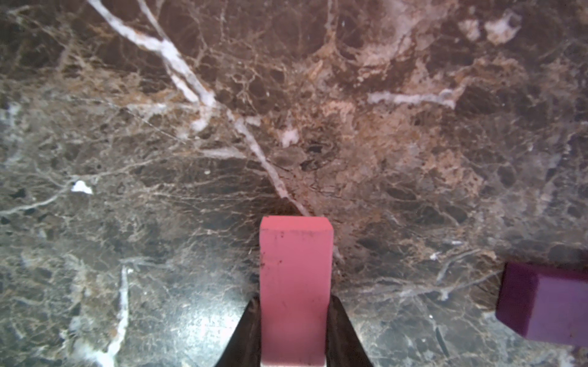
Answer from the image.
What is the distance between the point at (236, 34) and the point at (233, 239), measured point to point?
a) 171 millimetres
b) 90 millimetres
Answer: b)
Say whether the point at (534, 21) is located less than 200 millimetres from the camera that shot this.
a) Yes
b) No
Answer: a)
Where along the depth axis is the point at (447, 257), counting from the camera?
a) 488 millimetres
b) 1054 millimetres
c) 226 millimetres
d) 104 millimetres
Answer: d)
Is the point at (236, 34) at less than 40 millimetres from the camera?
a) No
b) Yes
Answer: a)
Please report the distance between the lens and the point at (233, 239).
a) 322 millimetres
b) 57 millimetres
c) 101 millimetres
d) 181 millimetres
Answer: c)
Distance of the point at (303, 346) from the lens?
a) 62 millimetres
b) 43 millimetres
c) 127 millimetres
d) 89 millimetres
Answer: d)
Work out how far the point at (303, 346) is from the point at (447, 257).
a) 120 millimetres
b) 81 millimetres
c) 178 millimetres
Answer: b)
